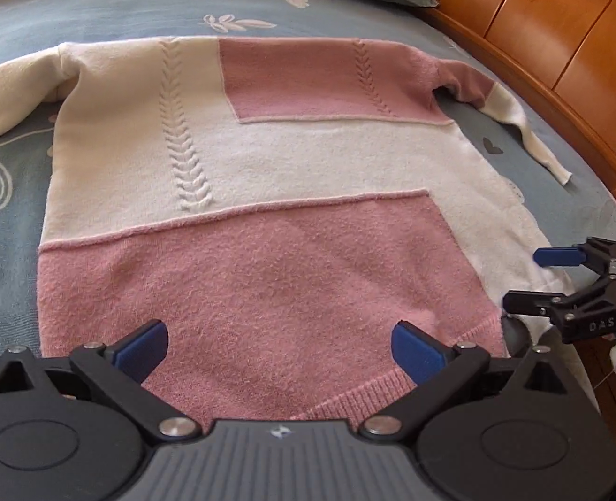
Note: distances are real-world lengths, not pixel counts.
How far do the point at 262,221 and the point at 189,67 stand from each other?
18.1cm

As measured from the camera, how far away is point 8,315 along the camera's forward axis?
0.440 feet

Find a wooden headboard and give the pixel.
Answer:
(566, 33)

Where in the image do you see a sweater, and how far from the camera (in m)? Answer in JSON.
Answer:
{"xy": [264, 187], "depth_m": 0.233}

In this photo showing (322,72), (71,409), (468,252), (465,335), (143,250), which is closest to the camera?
(71,409)

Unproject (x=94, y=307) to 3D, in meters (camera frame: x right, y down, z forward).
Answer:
(-0.108, 0.030, 0.152)

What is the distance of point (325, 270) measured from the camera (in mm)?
214

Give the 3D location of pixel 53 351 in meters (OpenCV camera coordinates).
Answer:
(-0.121, 0.050, 0.131)

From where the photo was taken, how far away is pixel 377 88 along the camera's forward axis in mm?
386

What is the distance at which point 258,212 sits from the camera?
0.719ft

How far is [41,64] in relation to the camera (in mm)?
183

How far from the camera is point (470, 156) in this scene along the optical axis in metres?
0.368

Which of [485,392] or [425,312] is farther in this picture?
[425,312]

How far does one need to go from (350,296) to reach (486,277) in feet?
0.431

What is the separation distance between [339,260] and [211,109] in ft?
0.565

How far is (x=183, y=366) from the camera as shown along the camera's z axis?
0.155m

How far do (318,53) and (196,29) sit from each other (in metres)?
0.193

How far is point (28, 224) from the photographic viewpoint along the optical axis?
16.6 cm

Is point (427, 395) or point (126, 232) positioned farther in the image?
point (126, 232)
